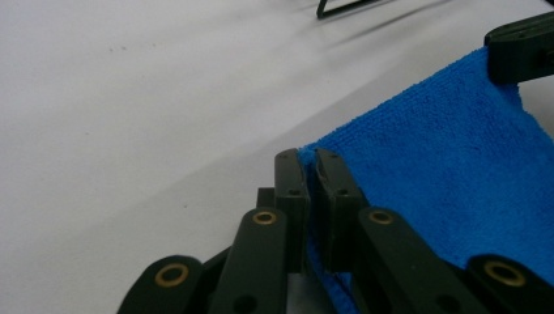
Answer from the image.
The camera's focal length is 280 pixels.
the blue cloth near [451, 170] depth ... 13.7 cm
distance between the point at [295, 143] and the blue cloth near [451, 170] ... 7.7 cm
camera-nearest of the point at [295, 143] and the point at [228, 224] ... the point at [228, 224]
the point at [463, 122] depth ... 14.2 cm
